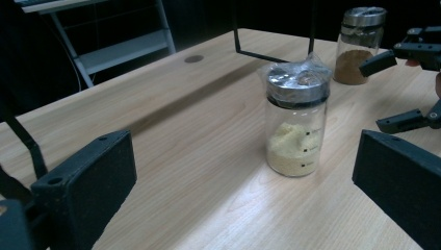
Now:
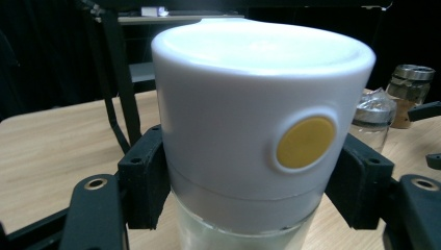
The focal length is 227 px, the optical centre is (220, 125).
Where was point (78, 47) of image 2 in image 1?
[17, 45]
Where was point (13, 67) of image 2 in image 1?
out of view
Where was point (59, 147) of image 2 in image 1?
out of view
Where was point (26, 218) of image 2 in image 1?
out of view
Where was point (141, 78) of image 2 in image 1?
[100, 67]
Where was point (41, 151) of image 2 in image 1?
out of view
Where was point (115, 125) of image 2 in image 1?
[33, 146]
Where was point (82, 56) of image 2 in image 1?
[26, 55]
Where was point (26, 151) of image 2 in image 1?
out of view
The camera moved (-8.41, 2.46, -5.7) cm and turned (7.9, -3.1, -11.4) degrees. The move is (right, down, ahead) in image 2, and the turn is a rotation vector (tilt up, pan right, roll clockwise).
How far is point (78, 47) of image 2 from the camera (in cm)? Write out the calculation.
Same point in image 1: (17, 45)
Lens distortion: small
Corrected for the turn = (17, 45) rotated by (-7.9, 3.1, 11.4) degrees = (62, 48)
Disparity in x = 62 - 78 = -16 px
Pixels from centre = 62 - 220 = -158 px
Depth = (focal length × move right - pixels from centre × move ahead) / disparity = (227 × (-8.41) - (-158) × (-5.7)) / (-16) = (-1909.07 - 900.6) / (-16) = -2809.67 / (-16) = 175.6 cm
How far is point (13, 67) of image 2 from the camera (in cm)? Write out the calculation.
Same point in image 1: out of view, so can't triangulate
Estimated depth ≈ 112.7 cm
